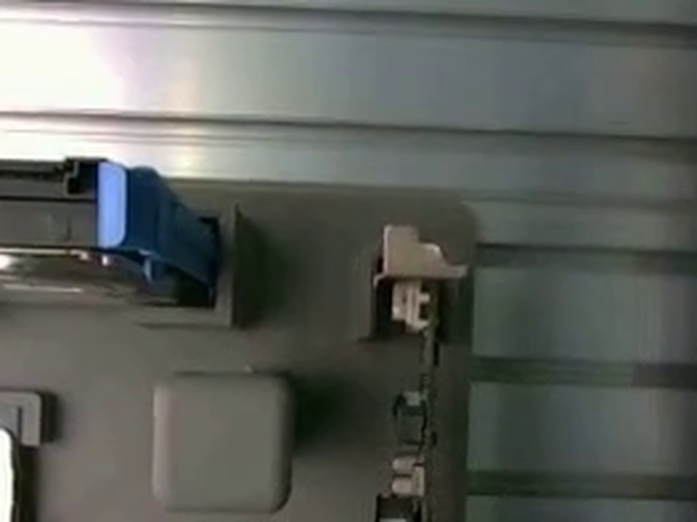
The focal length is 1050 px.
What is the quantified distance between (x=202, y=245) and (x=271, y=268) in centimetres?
6.6

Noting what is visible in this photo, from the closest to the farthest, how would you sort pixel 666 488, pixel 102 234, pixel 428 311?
pixel 102 234
pixel 428 311
pixel 666 488

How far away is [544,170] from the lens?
369 mm

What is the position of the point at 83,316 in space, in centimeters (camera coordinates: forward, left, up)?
(36.2, 9.1, -2.0)

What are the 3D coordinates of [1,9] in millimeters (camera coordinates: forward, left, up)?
(379, 121, 87)

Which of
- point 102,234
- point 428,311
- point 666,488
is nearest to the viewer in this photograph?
point 102,234

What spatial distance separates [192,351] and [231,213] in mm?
60

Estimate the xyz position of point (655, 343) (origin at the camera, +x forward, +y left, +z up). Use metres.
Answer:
(0.362, -0.108, -0.029)

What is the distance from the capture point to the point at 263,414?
21.8 centimetres

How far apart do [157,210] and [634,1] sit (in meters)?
0.222

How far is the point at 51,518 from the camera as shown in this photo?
35.4 centimetres

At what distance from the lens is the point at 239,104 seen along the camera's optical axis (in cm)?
37.3

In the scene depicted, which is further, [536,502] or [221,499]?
[536,502]

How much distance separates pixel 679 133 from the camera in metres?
0.368

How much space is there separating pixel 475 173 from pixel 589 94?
48 mm

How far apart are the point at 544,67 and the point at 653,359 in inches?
4.27

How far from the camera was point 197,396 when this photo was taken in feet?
0.719

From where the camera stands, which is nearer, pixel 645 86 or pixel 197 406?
pixel 197 406

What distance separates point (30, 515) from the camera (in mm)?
354

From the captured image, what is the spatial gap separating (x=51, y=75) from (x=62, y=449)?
13.0cm

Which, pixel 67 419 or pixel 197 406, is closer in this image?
pixel 197 406

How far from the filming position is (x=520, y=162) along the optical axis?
36.9cm

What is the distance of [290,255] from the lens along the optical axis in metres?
0.365
